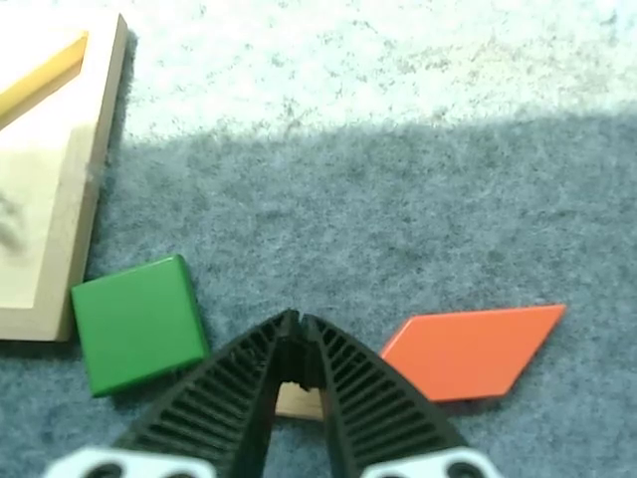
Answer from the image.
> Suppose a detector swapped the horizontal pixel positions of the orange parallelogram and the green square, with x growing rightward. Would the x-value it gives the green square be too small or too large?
too large
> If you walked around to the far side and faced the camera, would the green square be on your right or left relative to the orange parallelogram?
right
